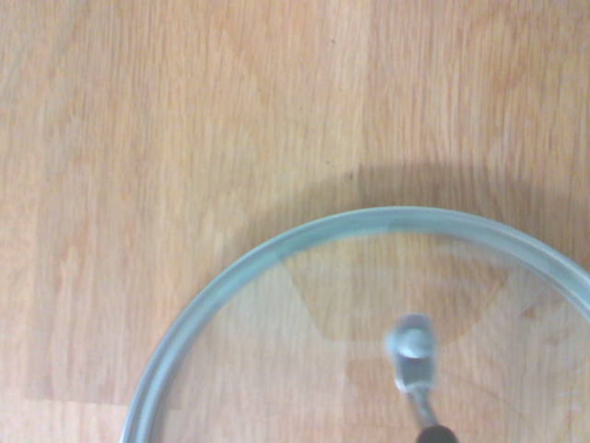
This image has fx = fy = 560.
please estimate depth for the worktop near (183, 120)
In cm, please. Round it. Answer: Approx. 18 cm.
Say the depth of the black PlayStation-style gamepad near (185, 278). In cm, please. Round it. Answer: No black PlayStation-style gamepad in view, so I can't say.
